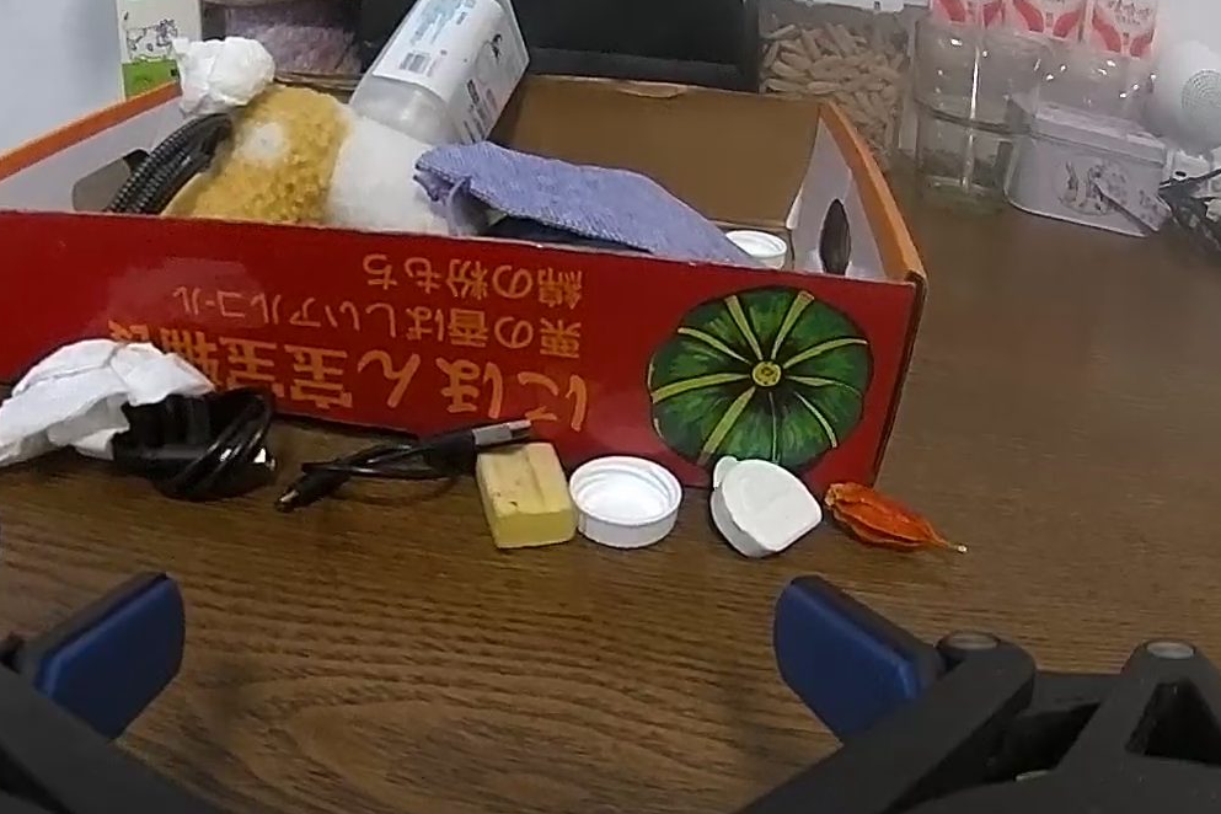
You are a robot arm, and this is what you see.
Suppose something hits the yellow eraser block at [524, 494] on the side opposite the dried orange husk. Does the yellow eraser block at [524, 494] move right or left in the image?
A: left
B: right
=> B: right
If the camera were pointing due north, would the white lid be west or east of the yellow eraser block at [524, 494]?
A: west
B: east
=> B: east
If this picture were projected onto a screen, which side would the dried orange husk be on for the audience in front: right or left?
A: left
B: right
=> B: right
